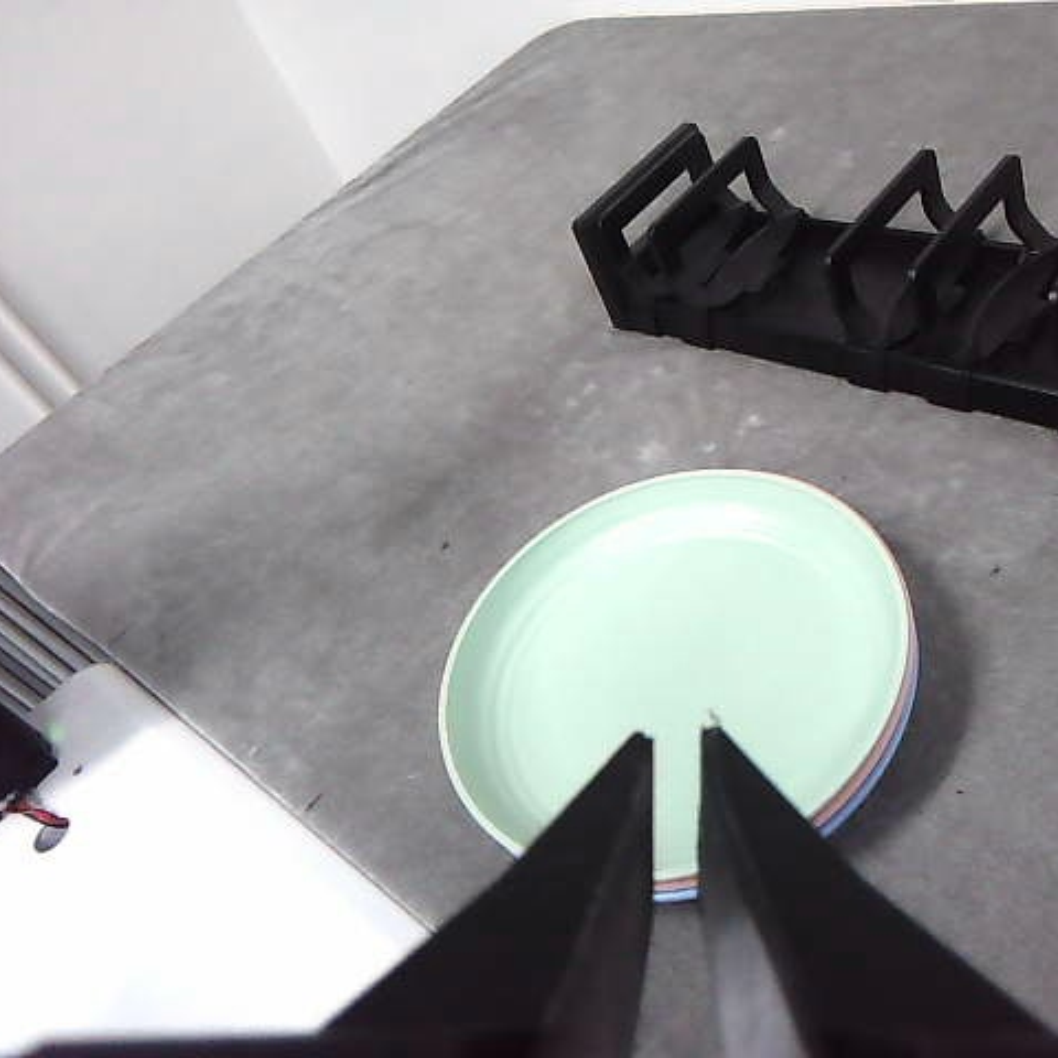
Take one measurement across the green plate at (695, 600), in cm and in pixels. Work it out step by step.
True size: about 20.2 cm
Edges: (457, 786), (898, 573)
Size in the image = sqrt((898 - 457)^2 + (786 - 573)^2) = 490 px
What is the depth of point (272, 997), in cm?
40.7
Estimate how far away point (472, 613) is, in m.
0.460
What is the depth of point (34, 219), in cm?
138.2
